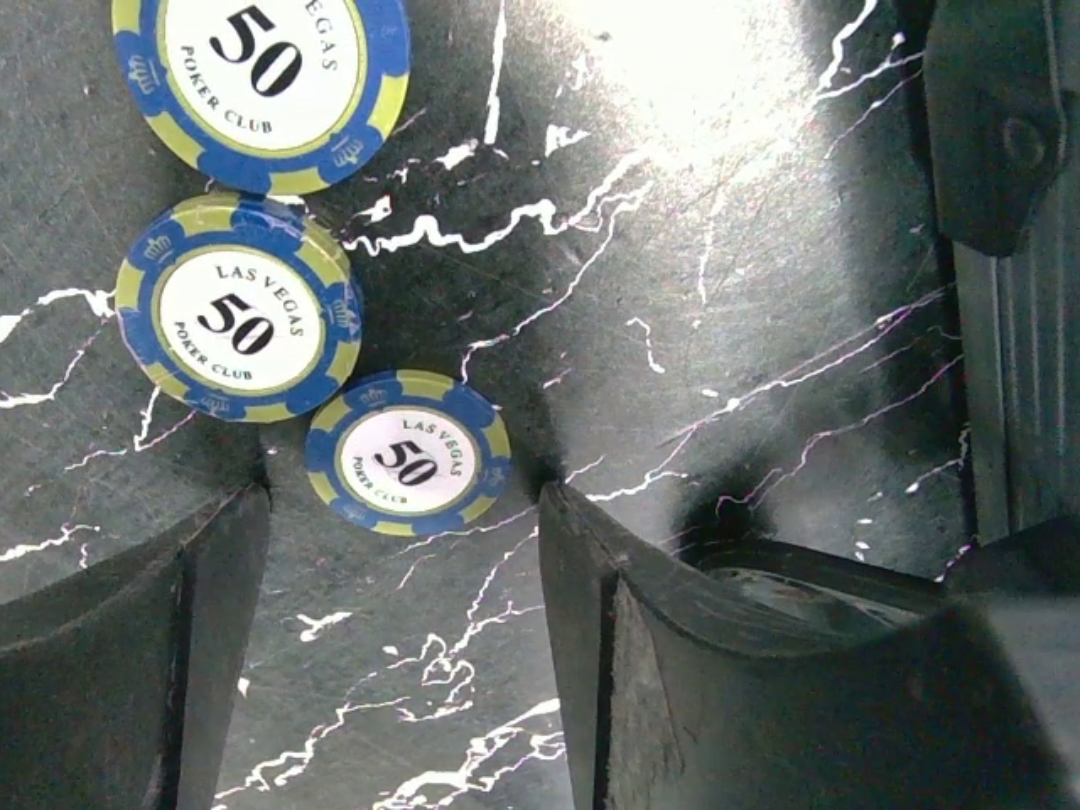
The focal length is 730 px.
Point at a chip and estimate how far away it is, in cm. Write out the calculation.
Position in the image: (269, 80)
Edge pixels: (135, 97), (404, 97)
Apparent span = 404 - 135 = 269 px
Real span ~ 3.8 cm
Distance = focal length * real span / apparent span = 730 * 3.8 / 269 = 10.3 cm
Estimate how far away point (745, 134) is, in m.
0.108
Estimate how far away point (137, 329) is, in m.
0.120
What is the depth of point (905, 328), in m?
0.127
